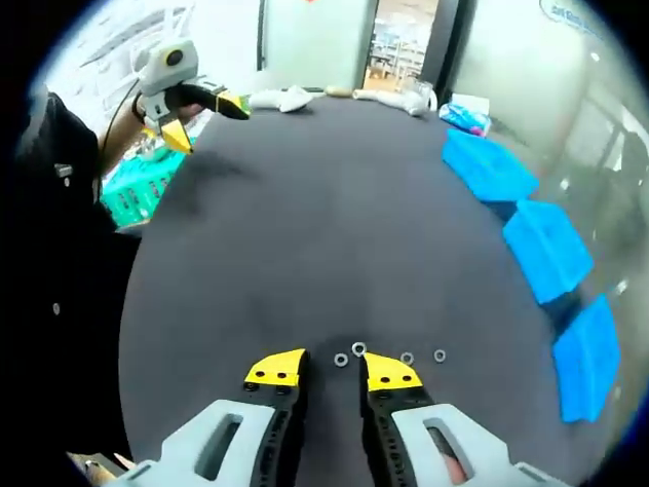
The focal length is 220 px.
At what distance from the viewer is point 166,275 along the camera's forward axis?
150 millimetres

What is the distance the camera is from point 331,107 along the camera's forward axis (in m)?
0.399

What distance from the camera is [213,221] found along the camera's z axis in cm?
18.8

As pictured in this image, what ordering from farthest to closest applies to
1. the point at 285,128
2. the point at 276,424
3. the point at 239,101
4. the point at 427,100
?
the point at 427,100 → the point at 285,128 → the point at 239,101 → the point at 276,424

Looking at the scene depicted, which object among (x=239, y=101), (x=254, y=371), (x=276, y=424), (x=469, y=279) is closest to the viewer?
(x=276, y=424)

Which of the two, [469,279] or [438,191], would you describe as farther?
[438,191]

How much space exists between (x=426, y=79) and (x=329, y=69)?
3.178ft

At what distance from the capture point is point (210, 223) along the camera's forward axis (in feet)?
0.611

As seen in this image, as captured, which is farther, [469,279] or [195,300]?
[469,279]

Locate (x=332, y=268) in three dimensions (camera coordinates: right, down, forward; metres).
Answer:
(0.006, 0.019, 0.166)

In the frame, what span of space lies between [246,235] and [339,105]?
39.1 centimetres

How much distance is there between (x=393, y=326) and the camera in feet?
0.458

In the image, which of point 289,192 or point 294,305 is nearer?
point 294,305

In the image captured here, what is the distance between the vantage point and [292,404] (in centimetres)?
6.0

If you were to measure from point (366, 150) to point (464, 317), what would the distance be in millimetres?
244

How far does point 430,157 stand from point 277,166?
0.233m

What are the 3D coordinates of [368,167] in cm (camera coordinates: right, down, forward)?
(5.3, -9.4, 25.5)

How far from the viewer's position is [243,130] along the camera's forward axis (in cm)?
31.0

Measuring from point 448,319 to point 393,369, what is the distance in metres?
0.089

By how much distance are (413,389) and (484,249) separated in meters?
0.193

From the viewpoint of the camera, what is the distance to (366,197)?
0.219 m

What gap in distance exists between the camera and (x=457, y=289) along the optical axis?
0.523 ft

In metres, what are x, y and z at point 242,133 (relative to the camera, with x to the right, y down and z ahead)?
(-0.135, -0.180, 0.305)
